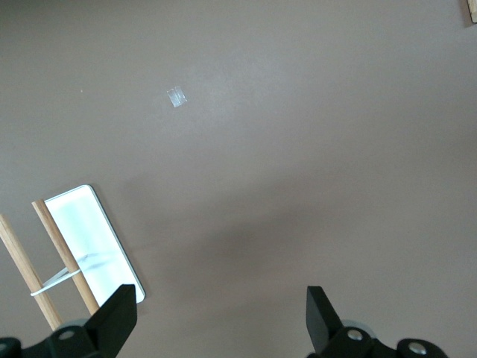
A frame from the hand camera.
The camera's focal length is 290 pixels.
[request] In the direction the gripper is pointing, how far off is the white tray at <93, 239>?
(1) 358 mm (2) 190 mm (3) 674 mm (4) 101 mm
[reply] (1)
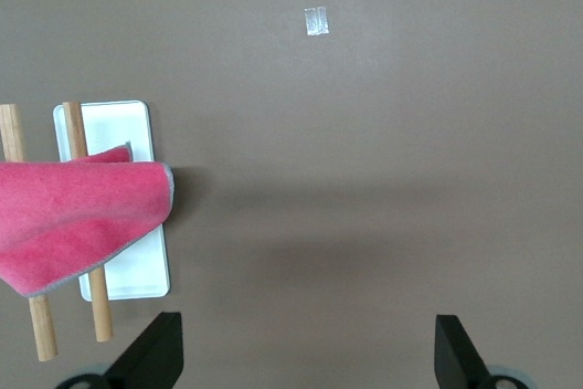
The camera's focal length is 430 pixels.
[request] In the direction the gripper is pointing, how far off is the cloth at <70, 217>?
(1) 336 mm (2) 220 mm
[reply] (2)
